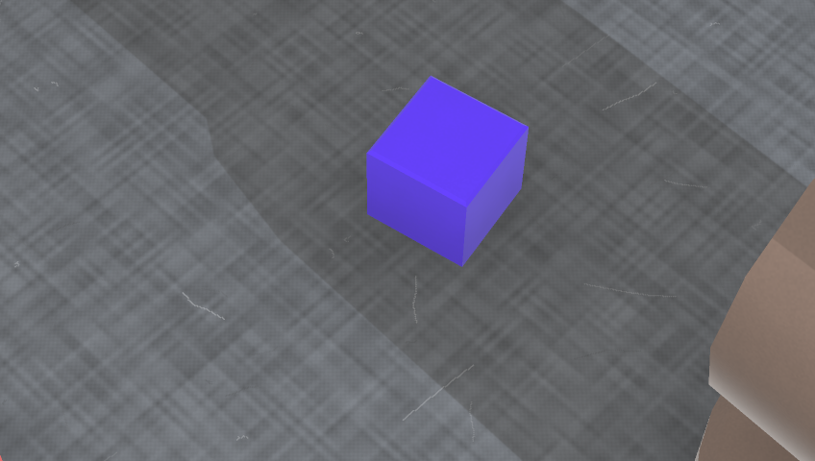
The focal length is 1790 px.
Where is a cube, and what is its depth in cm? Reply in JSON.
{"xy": [446, 170], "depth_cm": 48.5}
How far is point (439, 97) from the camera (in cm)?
49.9
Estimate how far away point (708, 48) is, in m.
0.551
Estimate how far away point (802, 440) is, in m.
0.368
